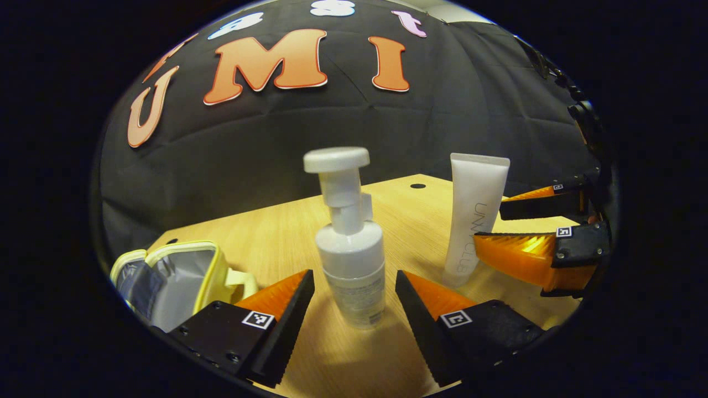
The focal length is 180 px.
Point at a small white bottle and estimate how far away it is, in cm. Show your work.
Pixel: (350, 238)
Edge pixels: (316, 243), (382, 232)
Apparent size = √((382 − 316)² + (243 − 232)²) = 67 px
Actual size ≈ 4.2 cm
Distance = focal length × actual size ÷ apparent size = 180 × 4.2 ÷ 67 = 11.3 cm
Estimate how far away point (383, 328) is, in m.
0.14
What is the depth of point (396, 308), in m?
0.16
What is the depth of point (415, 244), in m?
0.27
